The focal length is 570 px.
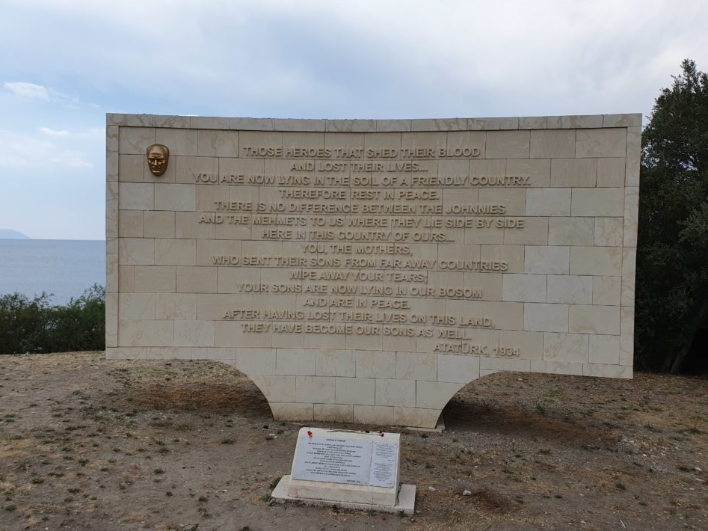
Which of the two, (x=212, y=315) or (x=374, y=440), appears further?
(x=212, y=315)

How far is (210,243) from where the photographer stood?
10.5 meters

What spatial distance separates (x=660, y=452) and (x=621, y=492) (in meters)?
2.62

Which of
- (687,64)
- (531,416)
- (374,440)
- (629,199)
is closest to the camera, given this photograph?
(374,440)

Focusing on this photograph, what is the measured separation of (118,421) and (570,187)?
9.23 meters

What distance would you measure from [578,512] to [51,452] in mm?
7666

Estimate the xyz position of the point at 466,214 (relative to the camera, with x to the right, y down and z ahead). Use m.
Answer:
(2.02, -0.92, 10.22)

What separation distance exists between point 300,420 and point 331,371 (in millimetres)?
1134

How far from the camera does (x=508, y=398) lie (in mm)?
14081

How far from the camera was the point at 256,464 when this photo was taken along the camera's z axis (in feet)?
28.4

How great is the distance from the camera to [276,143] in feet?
34.4

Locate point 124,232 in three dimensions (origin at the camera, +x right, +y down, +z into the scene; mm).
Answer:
(-4219, -598, 10373)

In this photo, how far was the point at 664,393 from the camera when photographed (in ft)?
50.3

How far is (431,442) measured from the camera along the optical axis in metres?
9.85

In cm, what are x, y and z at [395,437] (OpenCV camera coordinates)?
(52, 218, 719)

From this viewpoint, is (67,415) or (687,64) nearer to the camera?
(67,415)

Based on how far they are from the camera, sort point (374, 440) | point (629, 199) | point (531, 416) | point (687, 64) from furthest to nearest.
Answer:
point (687, 64) > point (531, 416) > point (629, 199) > point (374, 440)

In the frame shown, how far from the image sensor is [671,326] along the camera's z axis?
18604 mm

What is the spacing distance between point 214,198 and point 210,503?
544 cm

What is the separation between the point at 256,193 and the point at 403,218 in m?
2.73

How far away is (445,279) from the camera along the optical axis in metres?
10.3

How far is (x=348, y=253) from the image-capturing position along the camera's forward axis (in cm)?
1043

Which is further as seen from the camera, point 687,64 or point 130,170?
point 687,64
